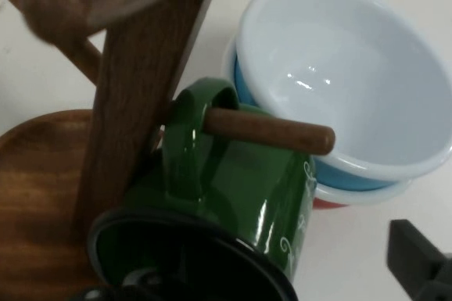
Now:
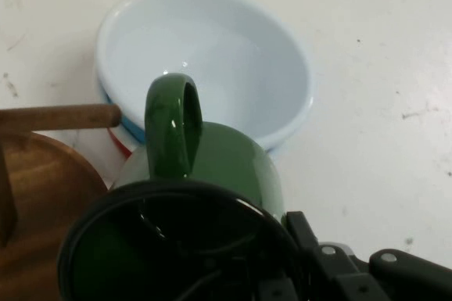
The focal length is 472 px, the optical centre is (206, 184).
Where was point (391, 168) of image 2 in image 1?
out of view
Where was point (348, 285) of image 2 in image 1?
on the gripper
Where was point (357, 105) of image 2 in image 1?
out of view
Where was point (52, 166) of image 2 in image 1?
hidden
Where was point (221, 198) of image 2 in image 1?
moved
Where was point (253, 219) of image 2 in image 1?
moved
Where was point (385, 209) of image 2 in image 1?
out of view
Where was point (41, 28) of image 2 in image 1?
hidden
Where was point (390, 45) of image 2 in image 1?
out of view
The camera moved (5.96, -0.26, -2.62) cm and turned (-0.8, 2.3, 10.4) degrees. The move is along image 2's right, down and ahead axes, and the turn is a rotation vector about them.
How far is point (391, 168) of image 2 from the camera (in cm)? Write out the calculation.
Same point in image 1: out of view, so can't triangulate
Depth by eye ≈ 40.7 cm
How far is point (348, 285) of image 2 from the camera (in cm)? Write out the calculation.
Same point in image 1: it moves with the camera, so can't triangulate
Depth by eye ≈ 12.1 cm
